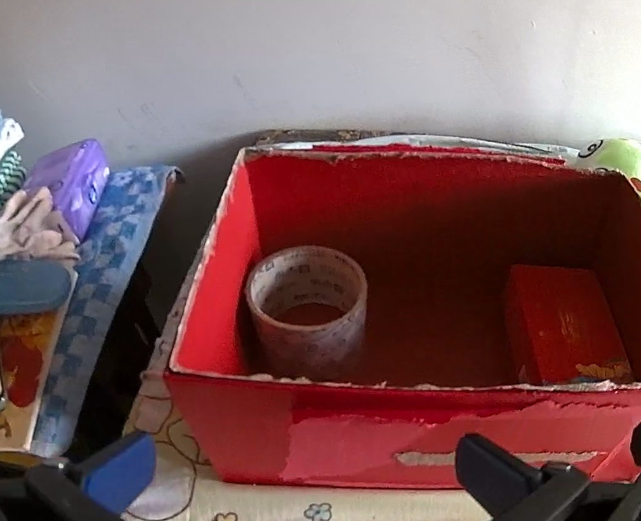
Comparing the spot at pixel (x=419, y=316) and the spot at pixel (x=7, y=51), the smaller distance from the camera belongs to the spot at pixel (x=419, y=316).
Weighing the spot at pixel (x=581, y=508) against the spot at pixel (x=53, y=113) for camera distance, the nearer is the spot at pixel (x=581, y=508).
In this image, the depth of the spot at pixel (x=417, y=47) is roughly 531 millimeters.
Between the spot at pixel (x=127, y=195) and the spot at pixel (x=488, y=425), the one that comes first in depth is the spot at pixel (x=488, y=425).
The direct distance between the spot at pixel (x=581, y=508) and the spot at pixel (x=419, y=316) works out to 288 millimeters.
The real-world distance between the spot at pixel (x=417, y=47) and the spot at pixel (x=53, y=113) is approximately 548 millimeters.
